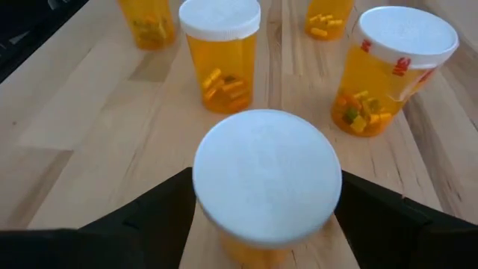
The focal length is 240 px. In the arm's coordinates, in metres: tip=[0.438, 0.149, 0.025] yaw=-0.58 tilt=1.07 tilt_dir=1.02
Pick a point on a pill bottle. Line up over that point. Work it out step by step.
Pill bottle: at (404, 39)
Going straight down, the gripper lands at: (266, 176)
Offset right in the picture ≈ 0.067 m
Offset up in the picture ≈ 0.051 m
Picture right, in the arm's axes = (cos(yaw), sin(yaw)) = (cos(-0.58), sin(-0.58)) = (0.836, -0.548)
Picture up, in the arm's axes = (-sin(yaw), cos(yaw)) = (0.548, 0.836)
Move = offset right * picture right + offset up * picture up = 0.067 * (0.836, -0.548) + 0.051 * (0.548, 0.836) = (0.084, 0.006) m
New position = tip + move = (0.438, 0.149) + (0.084, 0.006) = (0.522, 0.155) m
Length of the move = sqrt(0.084^2 + 0.006^2) = 0.084 m
Already lined up (within 0.02 m)? 0.084 >= 0.02, so no
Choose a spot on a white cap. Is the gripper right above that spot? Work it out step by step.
White cap: at (267, 172)
Going straight down, the gripper lands at: (266, 176)
Offset right in the picture ≈ -0.001 m
Offset up in the picture ≈ -0.019 m
Picture right, in the arm's axes = (cos(yaw), sin(yaw)) = (cos(-0.58), sin(-0.58)) = (0.836, -0.548)
Picture up, in the arm's axes = (-sin(yaw), cos(yaw)) = (0.548, 0.836)
Move = offset right * picture right + offset up * picture up = -0.001 * (0.836, -0.548) + (-0.019) * (0.548, 0.836) = (-0.011, -0.015) m
New position = tip + move = (0.438, 0.149) + (-0.011, -0.015) = (0.427, 0.134) m
Length of the move = sqrt((-0.011)^2 + (-0.015)^2) = 0.019 m
Lined up (within 0.02 m)? 0.019 < 0.02, so yes
